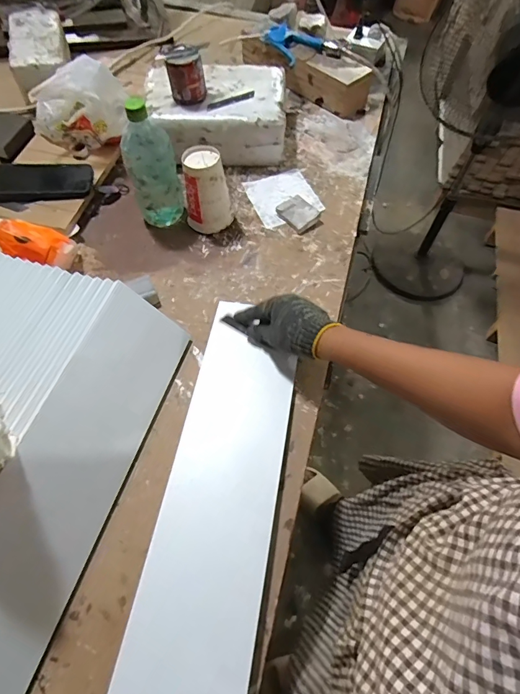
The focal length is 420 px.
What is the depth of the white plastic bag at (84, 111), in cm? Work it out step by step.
Edges: (74, 59), (74, 156)
True span ≈ 18.3 cm
Span in the image = 156 - 59 = 97 px
Distance from the camera = focal length × true span / span in the image = 420 × 18.3 / 97 = 79.2 cm
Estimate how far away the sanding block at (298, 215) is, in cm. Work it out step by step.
Edges: (283, 201), (312, 228)
True span ≈ 7.1 cm
Span in the image = √((312 - 283)² + (228 - 201)²) = 40 px
Distance from the camera = focal length × true span / span in the image = 420 × 7.1 / 40 = 74.5 cm
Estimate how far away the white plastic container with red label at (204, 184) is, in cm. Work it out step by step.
Edges: (196, 145), (213, 234)
True span ≈ 15.5 cm
Span in the image = √((213 - 196)² + (234 - 145)²) = 91 px
Distance from the camera = focal length × true span / span in the image = 420 × 15.5 / 91 = 71.5 cm
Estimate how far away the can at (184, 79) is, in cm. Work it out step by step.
Edges: (179, 44), (192, 105)
True span ≈ 11.4 cm
Span in the image = √((192 - 179)² + (105 - 44)²) = 62 px
Distance from the camera = focal length × true span / span in the image = 420 × 11.4 / 62 = 77.2 cm
